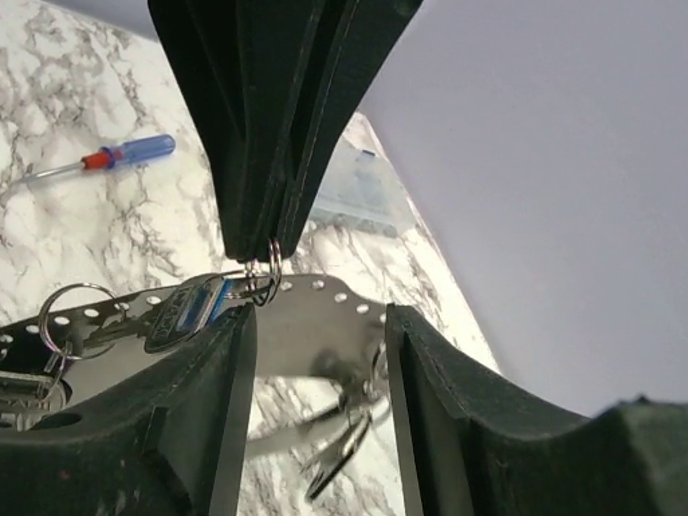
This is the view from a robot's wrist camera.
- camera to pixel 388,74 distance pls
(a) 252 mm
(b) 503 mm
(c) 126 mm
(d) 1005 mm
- d
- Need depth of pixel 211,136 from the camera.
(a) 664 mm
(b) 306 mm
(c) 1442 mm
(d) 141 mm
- d
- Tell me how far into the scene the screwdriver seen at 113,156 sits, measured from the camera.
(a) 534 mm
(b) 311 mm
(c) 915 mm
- a
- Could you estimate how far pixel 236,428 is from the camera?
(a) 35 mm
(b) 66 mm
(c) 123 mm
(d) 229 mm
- c
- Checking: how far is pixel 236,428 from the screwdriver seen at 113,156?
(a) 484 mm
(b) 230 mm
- a
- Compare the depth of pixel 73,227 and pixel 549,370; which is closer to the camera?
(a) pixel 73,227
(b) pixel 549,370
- a
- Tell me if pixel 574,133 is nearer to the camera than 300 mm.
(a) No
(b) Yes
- a
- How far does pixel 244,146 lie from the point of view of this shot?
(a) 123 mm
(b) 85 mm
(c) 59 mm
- a
